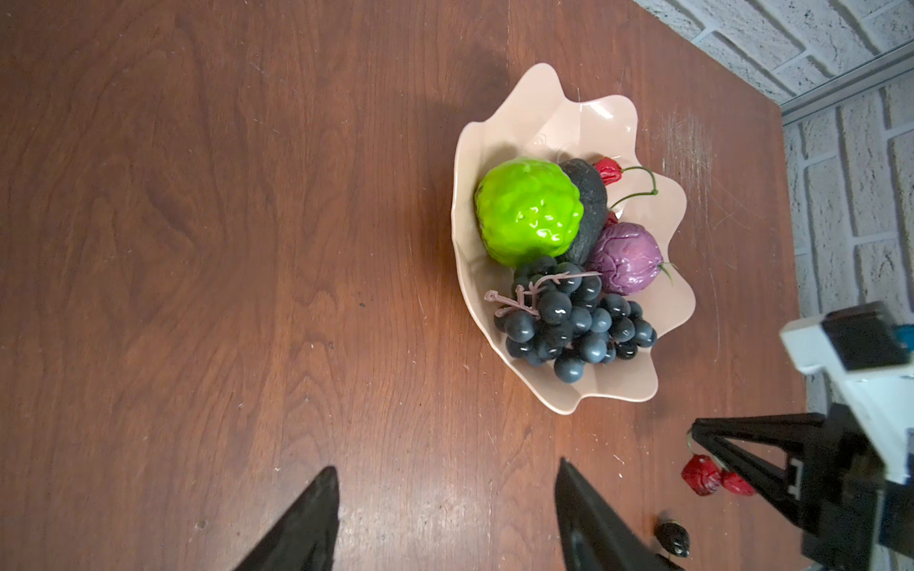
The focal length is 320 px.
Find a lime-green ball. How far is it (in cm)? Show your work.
Pixel: (528, 197)
Edges: (478, 223), (579, 195)
Size in pixels = sqrt((579 - 478)^2 + (223 - 195)^2) = 105 px
Real size ≈ 7.4 cm
Depth = focal length * real size / size in pixels = 320 * 7.4 / 105 = 22.6 cm
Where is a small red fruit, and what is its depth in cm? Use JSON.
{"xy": [700, 472], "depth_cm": 29.3}
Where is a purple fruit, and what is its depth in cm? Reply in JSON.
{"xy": [626, 258], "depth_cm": 27.1}
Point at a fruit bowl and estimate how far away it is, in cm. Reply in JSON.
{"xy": [541, 125], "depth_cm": 28.8}
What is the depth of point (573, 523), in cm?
7.9
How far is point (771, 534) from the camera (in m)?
0.430
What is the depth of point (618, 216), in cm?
33.7
